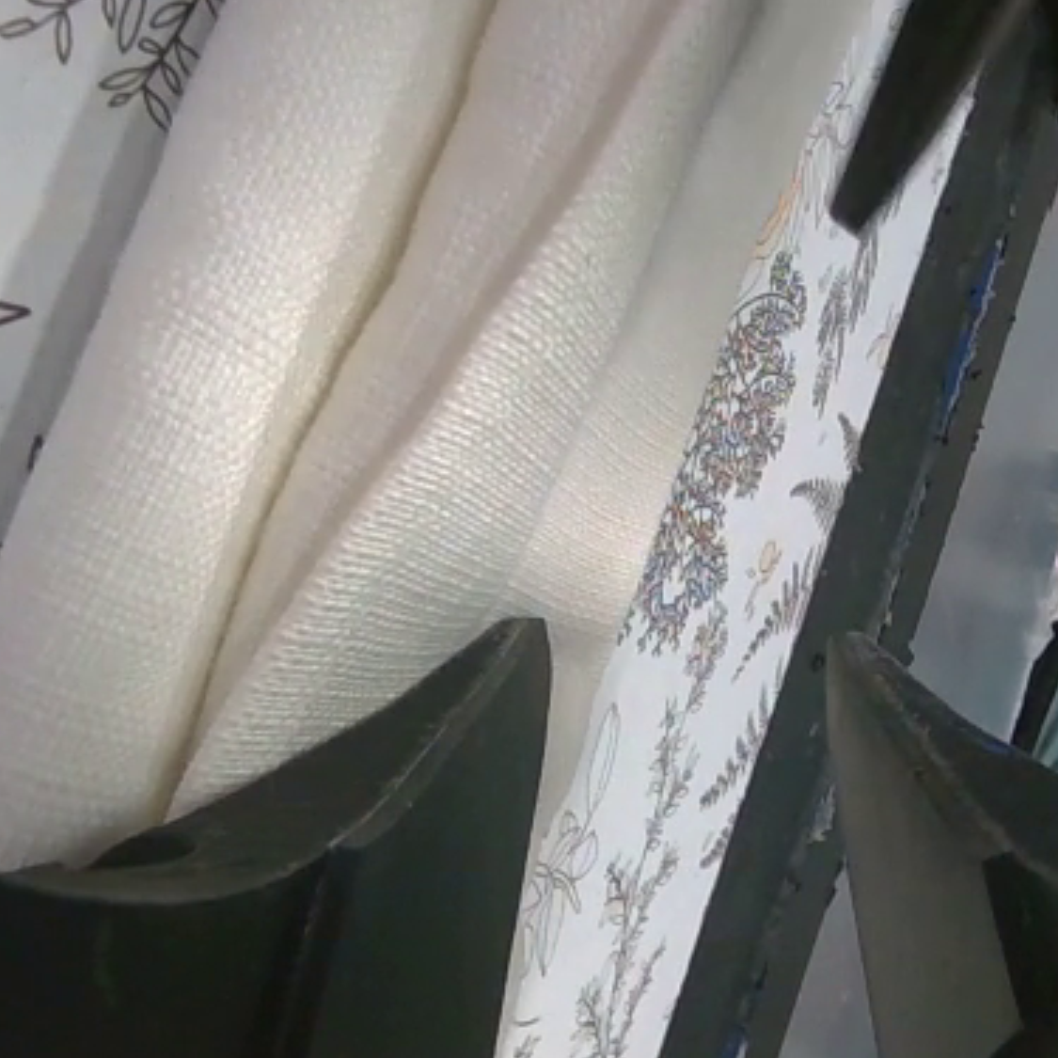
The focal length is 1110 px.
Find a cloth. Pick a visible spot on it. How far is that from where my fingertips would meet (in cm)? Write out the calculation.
Where the fingertips would meet: pixel (678, 654), depth: about 14.9 cm
Cloth: pixel (320, 114), depth: about 9.3 cm
Forward = object depth - fingertip depth = 9.3 - 14.9 = -5.6 cm
Right of the fingertips: about -3.0 cm
Down from the fingertips: about -5.2 cm
Total distance = sqrt(forward^2 + right^2 + down^2) = sqrt((-5.6)^2 + (-3.0)^2 + (-5.2)^2) = 8.2 cm
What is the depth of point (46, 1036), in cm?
4.3
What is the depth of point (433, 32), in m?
0.101
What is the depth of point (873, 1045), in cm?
57.5
